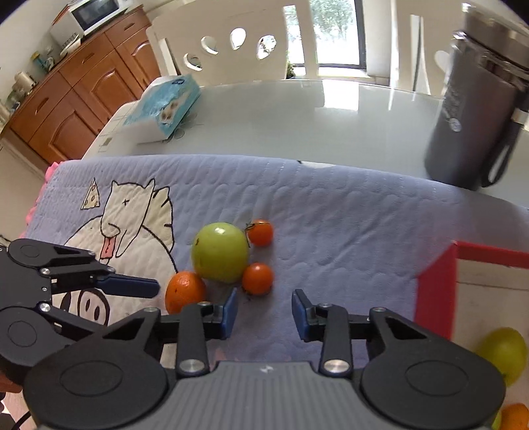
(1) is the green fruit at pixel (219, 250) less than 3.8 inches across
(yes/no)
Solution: yes
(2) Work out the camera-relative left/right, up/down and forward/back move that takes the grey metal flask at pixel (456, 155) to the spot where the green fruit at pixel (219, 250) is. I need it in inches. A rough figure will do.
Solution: left 8 inches, down 3 inches, forward 0 inches
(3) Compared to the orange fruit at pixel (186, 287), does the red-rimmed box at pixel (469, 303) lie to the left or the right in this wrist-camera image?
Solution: right
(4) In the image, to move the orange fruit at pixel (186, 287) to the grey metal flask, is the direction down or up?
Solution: up
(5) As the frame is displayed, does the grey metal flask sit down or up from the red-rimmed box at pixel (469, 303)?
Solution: up
